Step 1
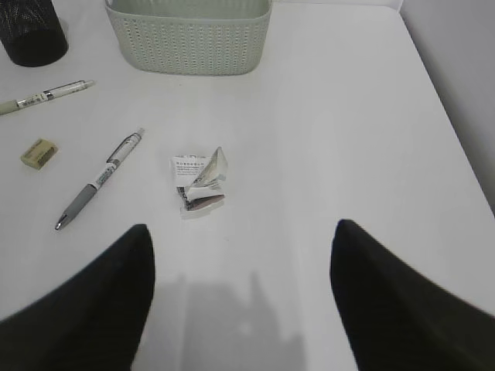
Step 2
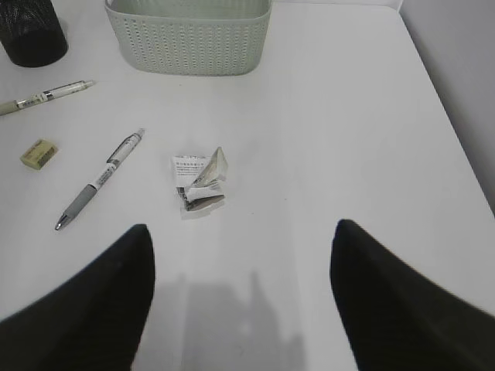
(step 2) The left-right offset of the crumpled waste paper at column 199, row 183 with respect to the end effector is 4.3 centimeters left.
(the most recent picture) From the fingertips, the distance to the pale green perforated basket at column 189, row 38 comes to 40.1 centimeters.
